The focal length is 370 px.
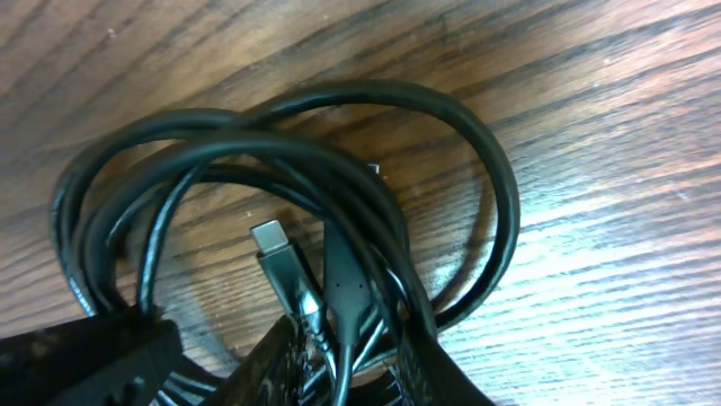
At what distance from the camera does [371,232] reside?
3.35 inches

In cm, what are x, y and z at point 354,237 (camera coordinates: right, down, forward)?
(-0.1, 0.8, 8.5)

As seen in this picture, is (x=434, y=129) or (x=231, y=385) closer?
(x=231, y=385)

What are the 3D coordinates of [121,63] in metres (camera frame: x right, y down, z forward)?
(-0.060, -0.035, 0.092)

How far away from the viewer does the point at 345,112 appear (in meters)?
0.09

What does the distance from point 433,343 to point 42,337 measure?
0.09 meters

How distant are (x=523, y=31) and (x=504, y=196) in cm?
3.6

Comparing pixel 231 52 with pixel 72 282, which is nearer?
pixel 231 52

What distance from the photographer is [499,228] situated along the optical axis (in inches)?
3.55

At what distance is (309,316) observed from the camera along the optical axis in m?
0.10

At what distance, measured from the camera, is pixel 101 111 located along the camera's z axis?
9.9 centimetres

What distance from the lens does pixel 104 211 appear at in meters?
0.10

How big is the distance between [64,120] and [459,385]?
12.0cm

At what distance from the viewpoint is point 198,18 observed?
8.4cm

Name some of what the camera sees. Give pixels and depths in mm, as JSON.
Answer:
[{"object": "silver-tipped plug", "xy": [268, 239], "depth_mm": 92}]

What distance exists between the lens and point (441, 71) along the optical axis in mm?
81

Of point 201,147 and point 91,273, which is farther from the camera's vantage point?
point 91,273

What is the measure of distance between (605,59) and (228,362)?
0.477 ft
